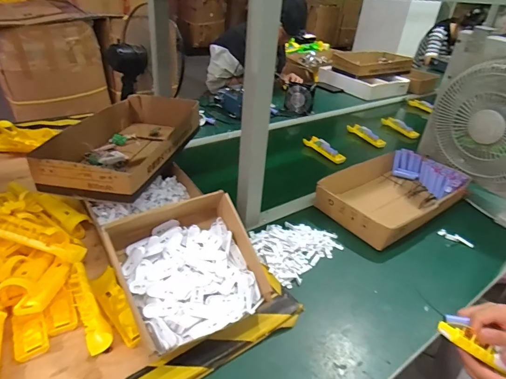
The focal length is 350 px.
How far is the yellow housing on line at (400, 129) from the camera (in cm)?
140.4
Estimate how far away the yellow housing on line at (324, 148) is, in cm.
116.7
